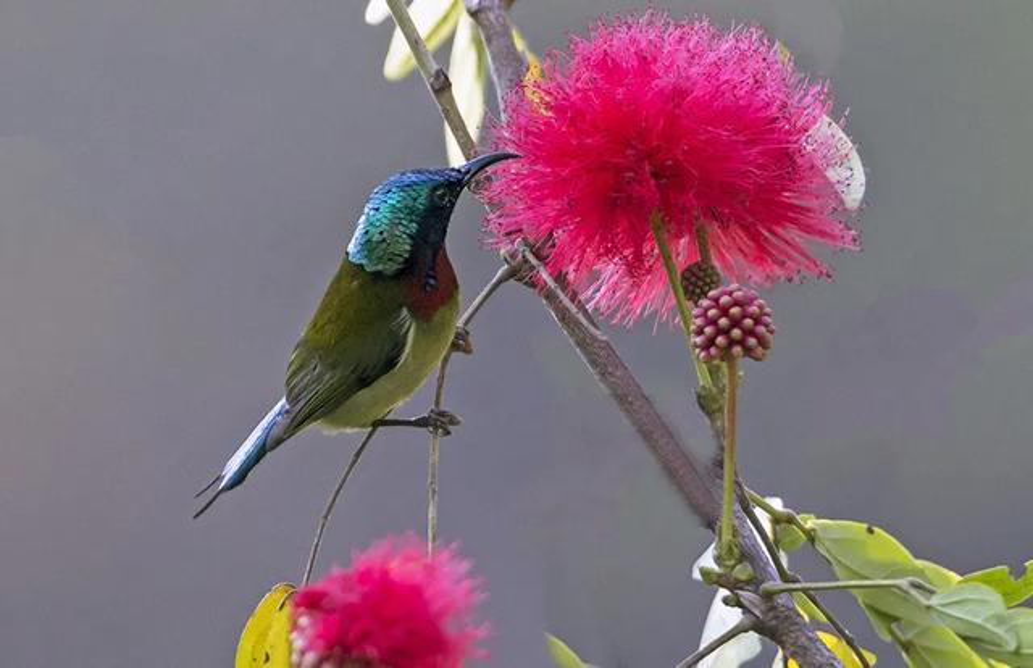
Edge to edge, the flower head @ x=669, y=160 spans 2.6 inches.
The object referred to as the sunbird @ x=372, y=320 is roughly 3.8 inches long.
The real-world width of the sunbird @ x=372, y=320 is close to 1.5 inches.
